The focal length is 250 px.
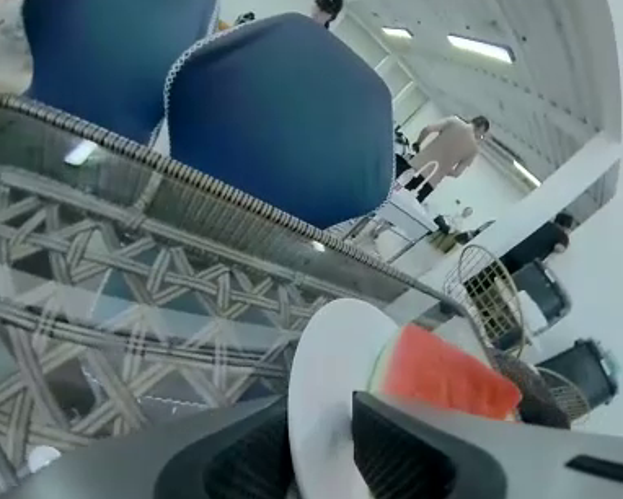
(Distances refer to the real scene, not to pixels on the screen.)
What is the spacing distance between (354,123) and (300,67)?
0.436 feet

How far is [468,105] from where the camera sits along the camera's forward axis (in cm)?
435.4

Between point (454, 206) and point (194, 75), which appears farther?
point (454, 206)

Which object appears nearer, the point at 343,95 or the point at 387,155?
the point at 343,95

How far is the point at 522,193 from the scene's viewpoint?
4.207m

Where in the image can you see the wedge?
(446, 374)

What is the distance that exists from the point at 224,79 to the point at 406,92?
267.44 inches

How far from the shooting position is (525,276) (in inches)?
69.88

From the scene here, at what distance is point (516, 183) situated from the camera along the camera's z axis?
14.234 ft

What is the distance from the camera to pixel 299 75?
363mm

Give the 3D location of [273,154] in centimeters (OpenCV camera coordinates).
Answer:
(-6.6, -16.3, 40.9)

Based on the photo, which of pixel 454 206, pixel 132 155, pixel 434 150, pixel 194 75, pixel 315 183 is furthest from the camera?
pixel 454 206

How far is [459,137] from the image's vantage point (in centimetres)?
199.7

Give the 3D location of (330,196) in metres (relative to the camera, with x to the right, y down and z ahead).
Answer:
(0.035, -0.102, 0.466)

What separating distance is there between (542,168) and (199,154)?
565.1 centimetres

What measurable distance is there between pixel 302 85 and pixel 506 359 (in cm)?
70.0

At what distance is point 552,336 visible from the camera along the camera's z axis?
69.82 inches

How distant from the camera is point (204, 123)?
0.363m
